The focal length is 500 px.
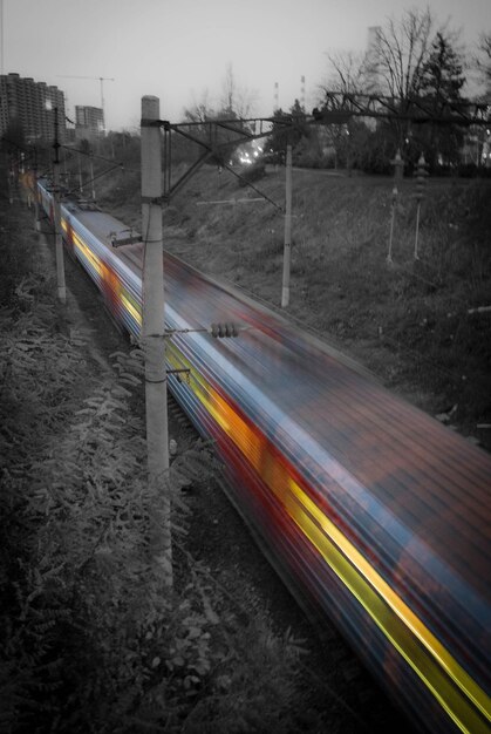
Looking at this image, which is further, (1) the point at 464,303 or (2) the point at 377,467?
(1) the point at 464,303

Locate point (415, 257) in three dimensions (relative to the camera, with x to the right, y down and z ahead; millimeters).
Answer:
(6598, -4255, 19609)

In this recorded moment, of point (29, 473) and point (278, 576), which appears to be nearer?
point (29, 473)

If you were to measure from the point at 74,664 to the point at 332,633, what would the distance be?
3.51 meters

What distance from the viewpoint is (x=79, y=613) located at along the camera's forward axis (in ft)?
13.0

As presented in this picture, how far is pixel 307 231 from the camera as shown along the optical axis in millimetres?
27500

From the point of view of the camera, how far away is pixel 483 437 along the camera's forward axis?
36.5ft

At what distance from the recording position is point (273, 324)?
10172 mm

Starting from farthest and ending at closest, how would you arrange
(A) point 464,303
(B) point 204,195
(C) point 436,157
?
(B) point 204,195
(C) point 436,157
(A) point 464,303

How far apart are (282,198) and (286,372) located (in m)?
28.6

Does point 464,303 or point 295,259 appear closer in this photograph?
point 464,303

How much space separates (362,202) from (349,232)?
9.46ft

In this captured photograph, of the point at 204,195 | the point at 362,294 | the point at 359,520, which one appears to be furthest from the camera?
the point at 204,195

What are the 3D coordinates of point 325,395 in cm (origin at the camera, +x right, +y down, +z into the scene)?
(114, 41, 721)

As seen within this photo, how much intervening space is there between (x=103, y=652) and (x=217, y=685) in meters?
1.22

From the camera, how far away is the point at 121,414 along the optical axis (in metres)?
11.9

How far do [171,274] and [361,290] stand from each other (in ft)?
28.2

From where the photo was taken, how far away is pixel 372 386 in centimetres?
767

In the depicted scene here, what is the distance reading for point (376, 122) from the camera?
127ft

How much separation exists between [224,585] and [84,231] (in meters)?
19.4

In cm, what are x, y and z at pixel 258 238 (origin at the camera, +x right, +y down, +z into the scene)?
(77, -771, 3036)

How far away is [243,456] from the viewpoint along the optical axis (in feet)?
24.7

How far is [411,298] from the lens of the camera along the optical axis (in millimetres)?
18031
